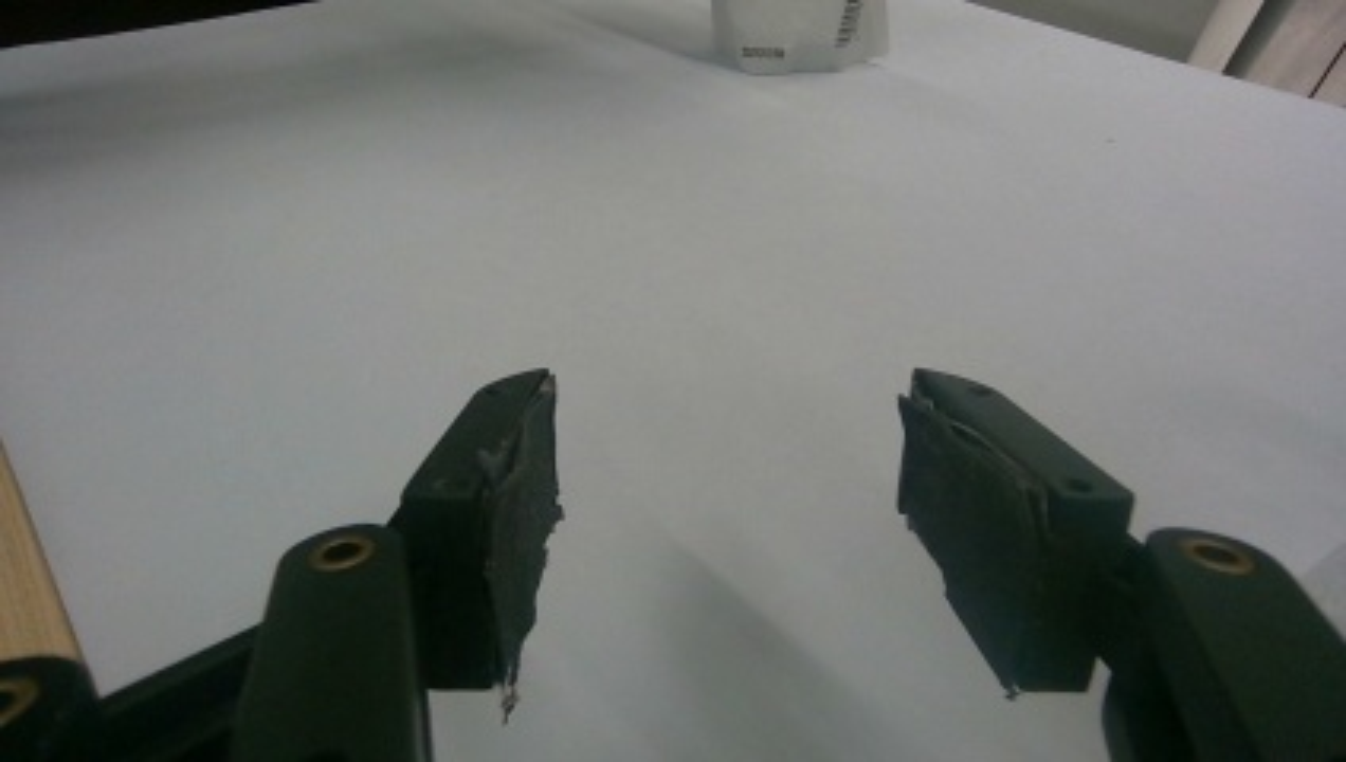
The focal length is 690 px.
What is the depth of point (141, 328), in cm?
18.8
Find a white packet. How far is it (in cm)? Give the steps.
Pixel: (782, 36)
Edges: (715, 36), (887, 36)
Size in the image = 887 - 715 = 172 px
Real size ~ 8.5 cm
Depth = focal length * real size / size in the image = 690 * 8.5 / 172 = 34.1 cm
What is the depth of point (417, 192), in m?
0.242
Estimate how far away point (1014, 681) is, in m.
0.074
